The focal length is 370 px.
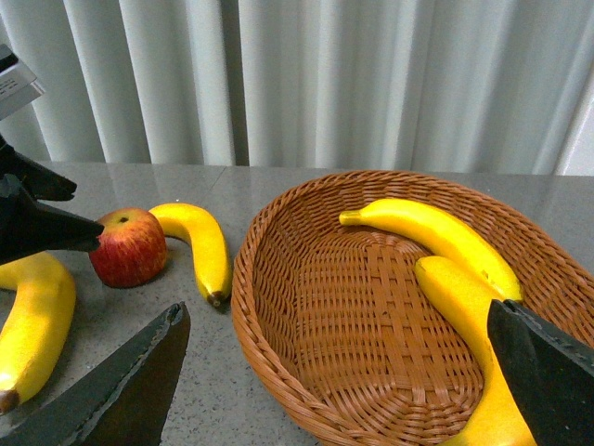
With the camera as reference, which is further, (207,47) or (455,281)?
(207,47)

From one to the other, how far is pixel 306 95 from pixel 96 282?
0.427m

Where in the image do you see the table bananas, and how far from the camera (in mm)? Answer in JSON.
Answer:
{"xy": [200, 242], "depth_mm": 353}

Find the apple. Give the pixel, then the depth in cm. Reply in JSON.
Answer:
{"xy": [131, 245], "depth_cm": 33.0}

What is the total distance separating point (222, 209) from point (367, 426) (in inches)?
13.25

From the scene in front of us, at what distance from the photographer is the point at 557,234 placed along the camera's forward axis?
439 millimetres

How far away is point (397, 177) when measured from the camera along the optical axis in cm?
41.4

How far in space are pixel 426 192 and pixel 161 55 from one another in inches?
18.04

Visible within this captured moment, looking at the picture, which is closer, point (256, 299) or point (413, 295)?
point (256, 299)

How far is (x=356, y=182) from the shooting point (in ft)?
1.365

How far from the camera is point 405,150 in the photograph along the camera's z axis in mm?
636

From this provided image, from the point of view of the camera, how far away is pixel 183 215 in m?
0.399

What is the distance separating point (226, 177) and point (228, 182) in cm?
2.6

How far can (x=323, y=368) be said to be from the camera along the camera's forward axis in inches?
10.11

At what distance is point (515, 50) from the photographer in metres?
0.545

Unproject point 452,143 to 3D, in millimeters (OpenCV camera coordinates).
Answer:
(264, -143, 628)

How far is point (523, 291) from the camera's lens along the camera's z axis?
0.299 meters

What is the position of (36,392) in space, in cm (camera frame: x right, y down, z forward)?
(-17.0, 10.8, 23.9)

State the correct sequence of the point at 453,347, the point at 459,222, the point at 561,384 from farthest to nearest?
1. the point at 459,222
2. the point at 453,347
3. the point at 561,384
